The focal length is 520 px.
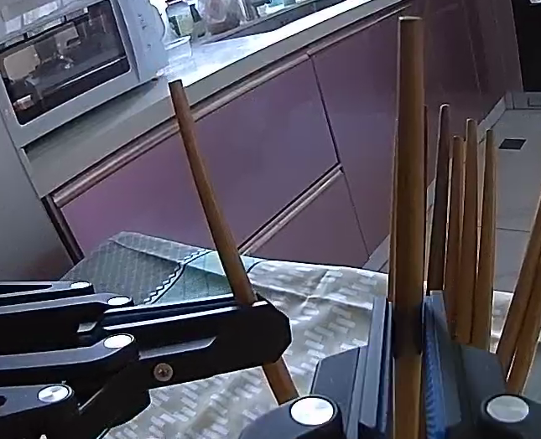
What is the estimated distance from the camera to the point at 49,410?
0.311ft

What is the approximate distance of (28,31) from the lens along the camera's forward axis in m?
0.92

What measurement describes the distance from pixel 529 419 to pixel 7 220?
734mm

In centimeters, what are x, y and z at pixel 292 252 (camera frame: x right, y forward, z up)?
(5.2, 125.9, -8.0)

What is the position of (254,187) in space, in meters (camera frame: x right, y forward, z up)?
(-0.036, 1.151, 0.071)

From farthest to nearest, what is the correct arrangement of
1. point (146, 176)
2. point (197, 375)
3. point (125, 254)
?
point (146, 176) → point (125, 254) → point (197, 375)

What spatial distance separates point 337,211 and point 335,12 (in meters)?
0.54

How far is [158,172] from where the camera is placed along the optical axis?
0.96m

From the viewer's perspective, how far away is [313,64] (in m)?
1.26

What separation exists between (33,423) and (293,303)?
0.35 metres

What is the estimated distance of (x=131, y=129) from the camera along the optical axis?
0.91 meters

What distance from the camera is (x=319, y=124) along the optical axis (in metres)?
1.30

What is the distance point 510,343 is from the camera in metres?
0.17

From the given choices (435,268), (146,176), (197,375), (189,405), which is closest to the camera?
(197,375)

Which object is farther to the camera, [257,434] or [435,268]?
[435,268]

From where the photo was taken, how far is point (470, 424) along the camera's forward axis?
75 millimetres

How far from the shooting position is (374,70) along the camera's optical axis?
1.47m

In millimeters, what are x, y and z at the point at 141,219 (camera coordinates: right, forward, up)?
(-243, 943, -1)

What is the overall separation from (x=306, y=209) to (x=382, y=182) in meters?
0.38

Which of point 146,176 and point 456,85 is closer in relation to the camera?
point 146,176

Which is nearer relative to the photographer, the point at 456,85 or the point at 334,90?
the point at 334,90

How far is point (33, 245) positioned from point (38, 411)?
2.247ft

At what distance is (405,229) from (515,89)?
2.53 metres
